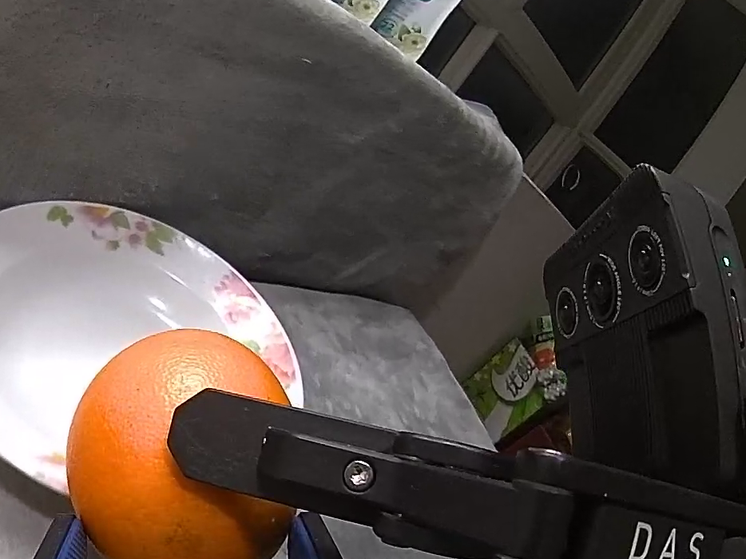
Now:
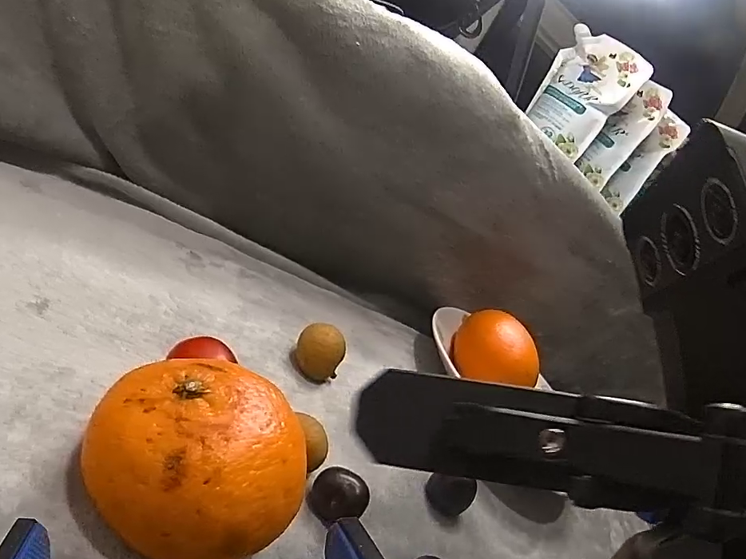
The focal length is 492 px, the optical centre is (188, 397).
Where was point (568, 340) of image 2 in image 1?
[263, 198]
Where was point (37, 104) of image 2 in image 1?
out of view
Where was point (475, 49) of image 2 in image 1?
out of view
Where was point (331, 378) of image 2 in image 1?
out of view
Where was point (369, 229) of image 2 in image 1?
out of view
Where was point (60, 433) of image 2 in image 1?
out of view
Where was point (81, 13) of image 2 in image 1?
out of view
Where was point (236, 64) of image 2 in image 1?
out of view
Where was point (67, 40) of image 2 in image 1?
out of view
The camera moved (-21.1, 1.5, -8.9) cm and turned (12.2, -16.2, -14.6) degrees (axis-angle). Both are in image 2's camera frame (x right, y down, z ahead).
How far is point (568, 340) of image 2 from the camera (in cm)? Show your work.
Match in image 1: (263, 198)
Lens distortion: too large to triangulate
Depth: about 36.7 cm
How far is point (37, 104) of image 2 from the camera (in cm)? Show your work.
Match in image 1: out of view, so can't triangulate
Depth: about 25.9 cm
